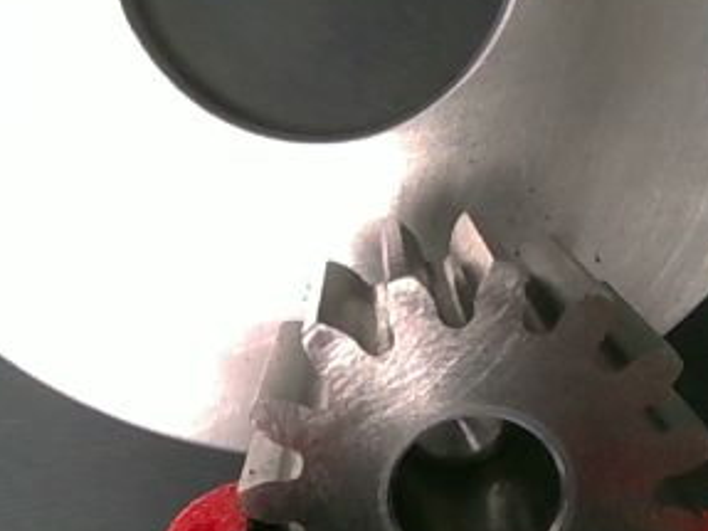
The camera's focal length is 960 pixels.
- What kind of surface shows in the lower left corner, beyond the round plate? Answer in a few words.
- A plain dark grey surface
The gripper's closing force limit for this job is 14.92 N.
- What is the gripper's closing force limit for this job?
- The gripper's closing force limit is 14.92 N.
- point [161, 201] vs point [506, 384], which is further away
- Point [161, 201] is more distant.
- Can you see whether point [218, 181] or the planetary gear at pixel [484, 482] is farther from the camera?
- That would be point [218, 181].
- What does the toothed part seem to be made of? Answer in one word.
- Metal
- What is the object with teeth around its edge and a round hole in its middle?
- It is a gear.
